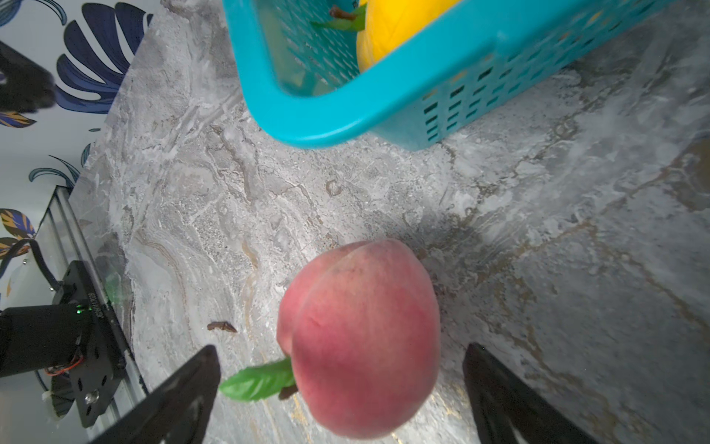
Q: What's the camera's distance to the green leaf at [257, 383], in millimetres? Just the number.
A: 100
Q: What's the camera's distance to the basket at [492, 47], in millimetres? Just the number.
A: 51
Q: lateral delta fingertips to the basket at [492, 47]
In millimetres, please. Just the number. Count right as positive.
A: 30
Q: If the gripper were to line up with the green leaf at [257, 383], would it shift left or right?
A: left
